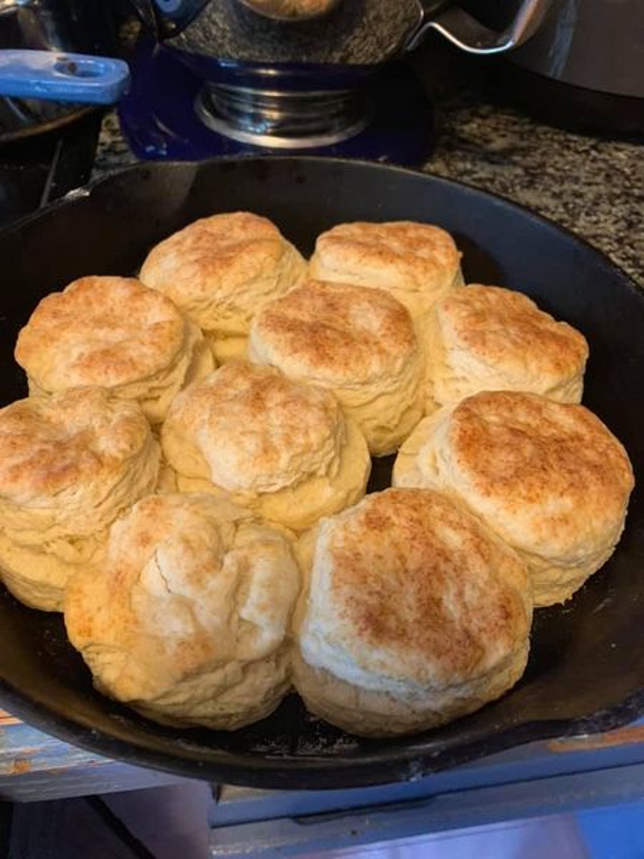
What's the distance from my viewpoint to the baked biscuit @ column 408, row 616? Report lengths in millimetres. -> 345
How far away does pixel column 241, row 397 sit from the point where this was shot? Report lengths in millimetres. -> 387
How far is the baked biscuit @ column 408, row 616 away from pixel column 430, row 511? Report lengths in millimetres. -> 36
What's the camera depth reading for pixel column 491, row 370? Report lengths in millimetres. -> 407
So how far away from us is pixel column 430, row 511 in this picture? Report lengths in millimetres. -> 366
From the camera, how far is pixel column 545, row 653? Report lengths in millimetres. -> 376
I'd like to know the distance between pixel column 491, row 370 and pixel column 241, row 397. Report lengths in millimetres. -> 86
